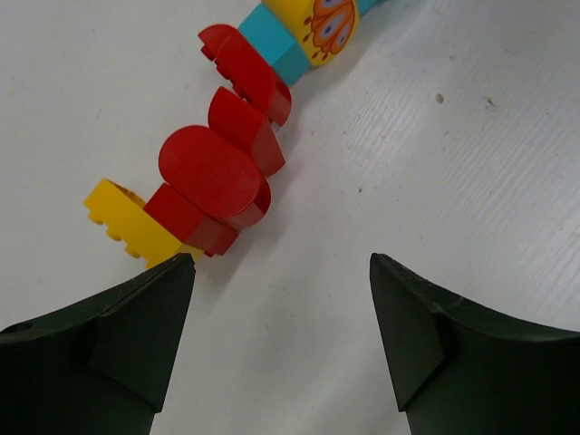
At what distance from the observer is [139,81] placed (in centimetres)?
26.9

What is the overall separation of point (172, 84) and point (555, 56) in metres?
0.24

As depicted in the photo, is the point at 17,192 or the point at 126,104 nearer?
the point at 126,104

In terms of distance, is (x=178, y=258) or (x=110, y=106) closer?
(x=178, y=258)

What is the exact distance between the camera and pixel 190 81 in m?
0.26

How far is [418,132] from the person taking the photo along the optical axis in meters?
0.21

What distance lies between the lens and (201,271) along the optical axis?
0.836ft

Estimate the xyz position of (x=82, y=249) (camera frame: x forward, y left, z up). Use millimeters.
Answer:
(287, 172, -22)

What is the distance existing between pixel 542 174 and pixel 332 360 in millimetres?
164

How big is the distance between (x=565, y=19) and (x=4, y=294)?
1.495ft

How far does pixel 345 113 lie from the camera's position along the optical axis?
0.22 m

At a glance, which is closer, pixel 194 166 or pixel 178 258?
pixel 178 258

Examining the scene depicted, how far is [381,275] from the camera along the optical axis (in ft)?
0.43

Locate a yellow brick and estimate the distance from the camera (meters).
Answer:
(113, 213), 0.193 meters

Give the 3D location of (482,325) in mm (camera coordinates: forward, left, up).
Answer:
(72, -39, -21)

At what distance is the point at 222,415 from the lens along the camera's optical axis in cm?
25.1

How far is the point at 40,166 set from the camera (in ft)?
0.98

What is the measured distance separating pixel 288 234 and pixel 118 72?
18.7 centimetres
